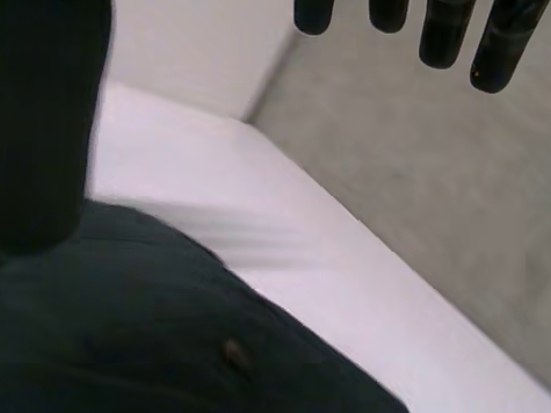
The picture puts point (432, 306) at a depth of 24.1 inches.
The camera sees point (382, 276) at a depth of 24.4 inches.
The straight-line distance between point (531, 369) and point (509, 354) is 1.2 inches.
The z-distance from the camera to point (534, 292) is 22.3 inches.
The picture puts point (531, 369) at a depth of 21.7 inches.
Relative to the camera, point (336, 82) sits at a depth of 35.2 inches.
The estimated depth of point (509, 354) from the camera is 22.5 inches.
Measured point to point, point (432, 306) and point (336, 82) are 18.9 inches apart.
